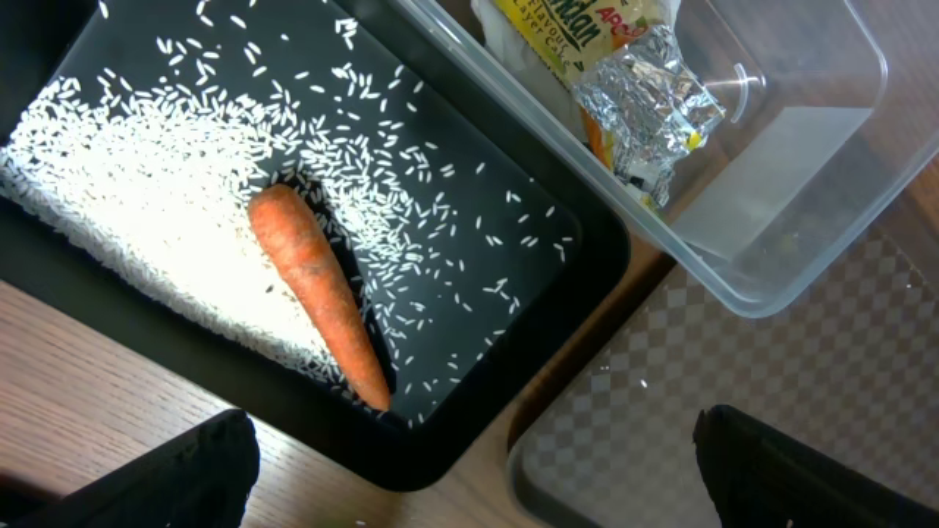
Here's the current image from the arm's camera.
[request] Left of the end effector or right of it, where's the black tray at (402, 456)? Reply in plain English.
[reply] The black tray? left.
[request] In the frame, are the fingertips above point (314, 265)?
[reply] No.
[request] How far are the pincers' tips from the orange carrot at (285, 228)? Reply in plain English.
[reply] 158 mm, roughly.
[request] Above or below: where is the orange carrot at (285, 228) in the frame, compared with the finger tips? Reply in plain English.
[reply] In the frame, the orange carrot at (285, 228) is above the finger tips.
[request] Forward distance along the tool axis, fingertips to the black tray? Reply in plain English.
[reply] Approx. 133 mm.
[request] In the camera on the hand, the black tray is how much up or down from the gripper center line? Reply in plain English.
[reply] 155 mm down relative to the gripper axis.
